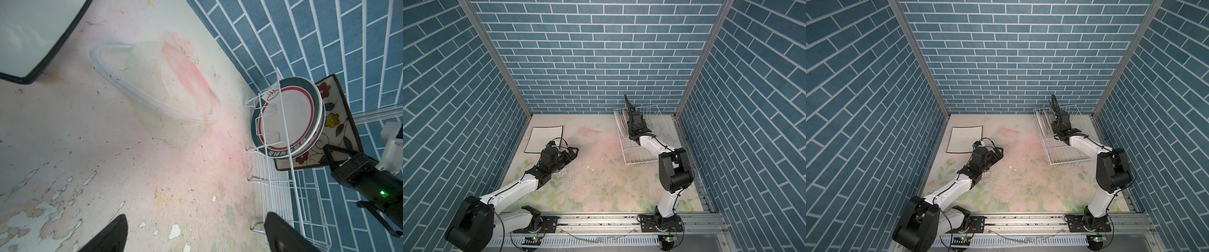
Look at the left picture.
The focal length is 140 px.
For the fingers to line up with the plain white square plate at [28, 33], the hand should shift 16.4 cm left.
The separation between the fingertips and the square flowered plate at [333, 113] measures 41.6 cm.
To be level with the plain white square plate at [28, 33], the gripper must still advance 10.4 cm.
